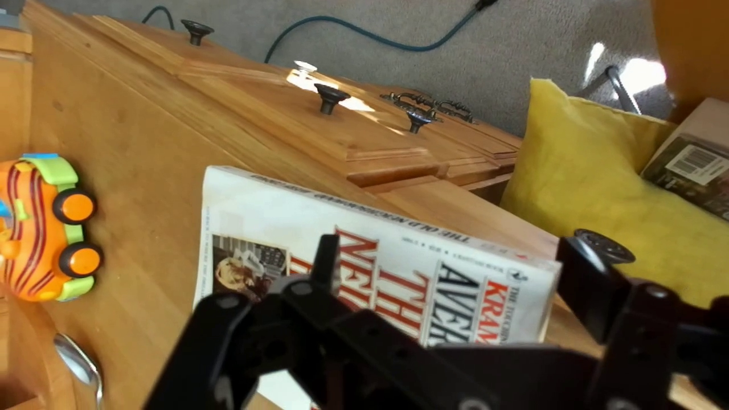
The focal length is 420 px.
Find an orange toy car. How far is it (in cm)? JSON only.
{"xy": [40, 233], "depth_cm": 32.2}
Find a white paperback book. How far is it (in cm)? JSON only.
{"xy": [267, 210], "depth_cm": 19.9}
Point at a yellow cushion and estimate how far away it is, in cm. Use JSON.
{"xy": [569, 159], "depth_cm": 37.4}
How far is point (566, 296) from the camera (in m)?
0.153
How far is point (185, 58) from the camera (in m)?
0.348
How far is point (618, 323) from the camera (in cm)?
9.5
